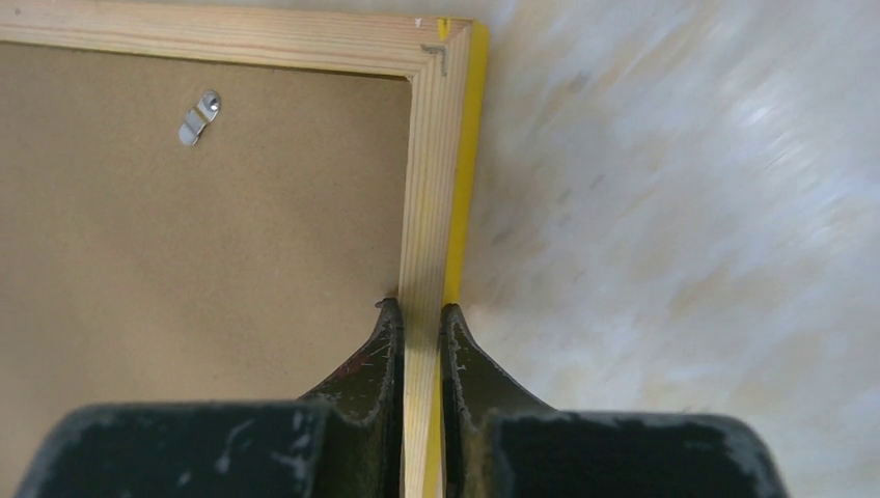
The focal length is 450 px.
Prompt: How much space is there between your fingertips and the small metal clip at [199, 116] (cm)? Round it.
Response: About 11 centimetres

